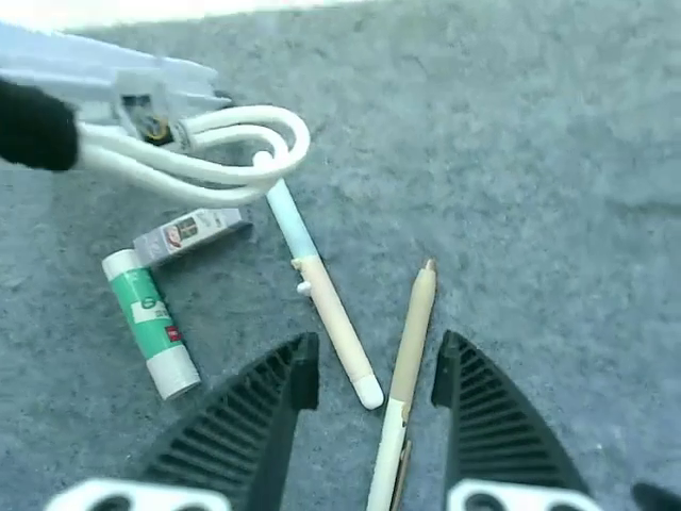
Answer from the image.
**What distance separates the tan pen at [419, 303] from point [376, 154]? (Unit: cm)**
8.0 centimetres

**Please tell me whether point [315, 91] or the tan pen at [419, 303] is farther from the camera.**
point [315, 91]

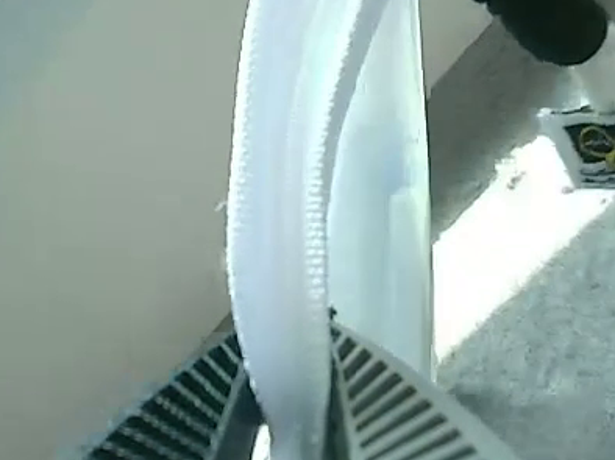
**What distance separates point [170, 201] from point [206, 35]? (Unit: cm)**
11.2 centimetres

**Please tell me whether point [568, 373] or point [170, 201] is farther from the camera.**
point [170, 201]

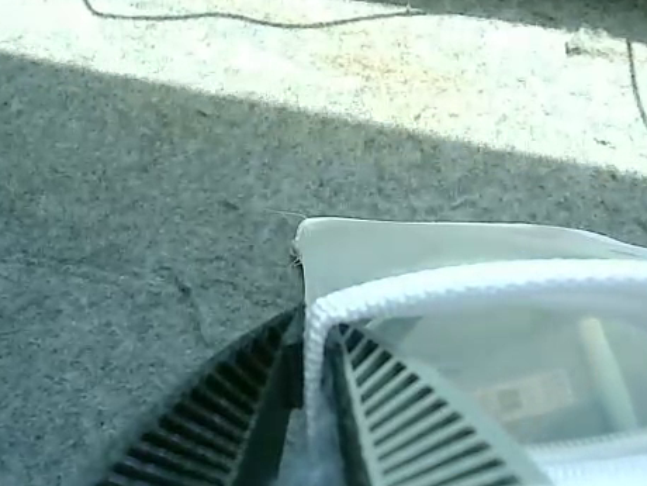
**What distance separates point [324, 116] from point [561, 210]? (Unit: cm)**
12.8 centimetres

**Please tell me whether point [324, 116] or point [353, 445] is farther from the camera.**
point [324, 116]

